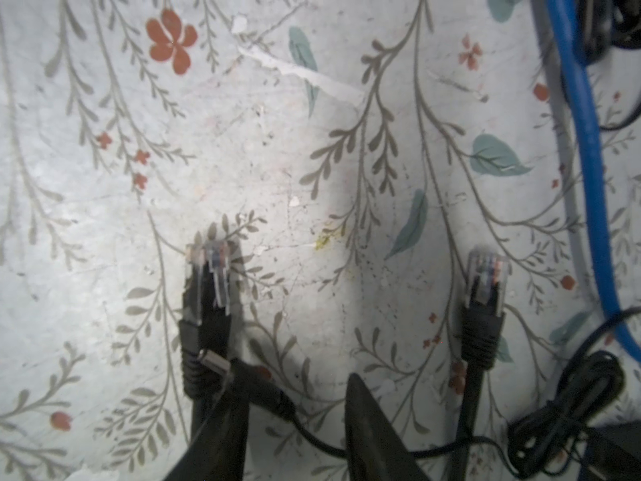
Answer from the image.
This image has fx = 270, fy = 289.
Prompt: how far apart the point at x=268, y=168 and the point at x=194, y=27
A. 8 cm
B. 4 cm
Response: B

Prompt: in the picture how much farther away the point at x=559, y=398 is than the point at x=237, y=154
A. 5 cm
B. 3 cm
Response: A

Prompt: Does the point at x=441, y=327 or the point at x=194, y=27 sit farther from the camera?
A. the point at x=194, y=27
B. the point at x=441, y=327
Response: B

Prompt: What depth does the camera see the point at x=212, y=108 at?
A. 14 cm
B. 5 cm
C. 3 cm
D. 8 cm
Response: D

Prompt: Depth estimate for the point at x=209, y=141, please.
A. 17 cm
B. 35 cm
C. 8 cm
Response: C

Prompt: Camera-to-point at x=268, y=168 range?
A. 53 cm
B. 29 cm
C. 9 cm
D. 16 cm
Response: C

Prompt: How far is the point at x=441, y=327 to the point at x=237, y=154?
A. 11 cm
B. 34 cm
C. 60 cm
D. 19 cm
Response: A

